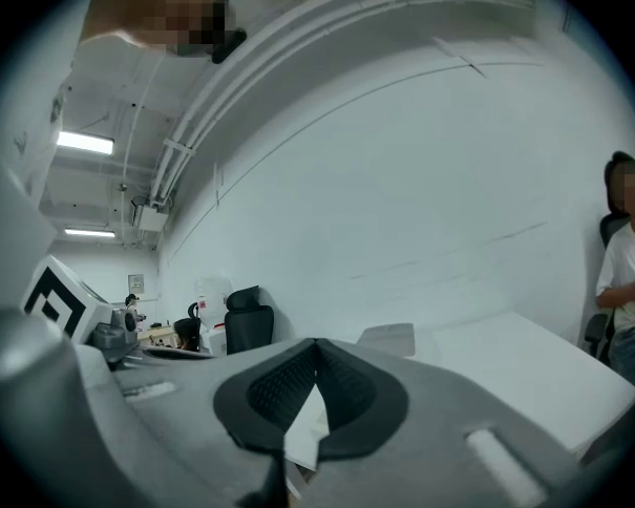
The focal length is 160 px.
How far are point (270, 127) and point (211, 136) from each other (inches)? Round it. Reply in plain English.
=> I get 61 inches.
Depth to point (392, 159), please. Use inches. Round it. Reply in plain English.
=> Somewhere near 26 inches.
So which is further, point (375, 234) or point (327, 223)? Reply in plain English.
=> Point (327, 223) lies farther out.
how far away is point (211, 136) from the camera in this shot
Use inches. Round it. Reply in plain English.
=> Maybe 73 inches.
